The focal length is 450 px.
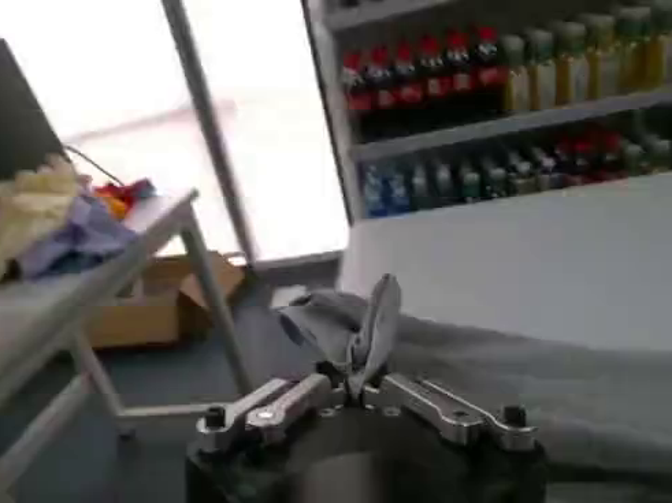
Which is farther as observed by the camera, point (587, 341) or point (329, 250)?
point (329, 250)

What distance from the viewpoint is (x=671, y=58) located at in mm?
1148

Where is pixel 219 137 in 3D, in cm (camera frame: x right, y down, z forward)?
(-51.8, -50.8, 200.0)

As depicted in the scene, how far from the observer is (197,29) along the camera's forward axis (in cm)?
184.0

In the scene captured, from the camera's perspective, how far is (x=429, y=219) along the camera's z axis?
579 mm

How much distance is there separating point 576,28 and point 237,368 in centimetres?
126.2

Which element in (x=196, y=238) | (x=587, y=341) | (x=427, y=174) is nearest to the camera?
(x=587, y=341)

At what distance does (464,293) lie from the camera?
1.368ft

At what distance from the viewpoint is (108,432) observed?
1.497 m

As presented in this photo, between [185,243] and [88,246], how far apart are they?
14.38 inches

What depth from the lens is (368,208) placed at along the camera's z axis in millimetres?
1407

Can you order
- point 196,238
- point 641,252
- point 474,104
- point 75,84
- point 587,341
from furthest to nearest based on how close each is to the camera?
point 75,84, point 474,104, point 196,238, point 641,252, point 587,341

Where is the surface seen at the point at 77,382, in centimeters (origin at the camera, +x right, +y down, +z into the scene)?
(-79.4, 40.1, 135.0)

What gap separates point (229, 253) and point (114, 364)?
2.414 ft

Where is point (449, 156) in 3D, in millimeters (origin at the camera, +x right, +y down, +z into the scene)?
(370, -310, 1488)

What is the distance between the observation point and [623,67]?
1.176 m

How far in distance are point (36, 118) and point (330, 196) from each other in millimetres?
1273

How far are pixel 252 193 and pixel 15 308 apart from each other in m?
1.556

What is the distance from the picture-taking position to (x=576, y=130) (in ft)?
4.489

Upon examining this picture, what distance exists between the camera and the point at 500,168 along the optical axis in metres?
1.376

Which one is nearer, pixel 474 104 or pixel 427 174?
pixel 474 104

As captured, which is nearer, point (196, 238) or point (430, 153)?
point (196, 238)

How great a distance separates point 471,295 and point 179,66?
74.40 inches
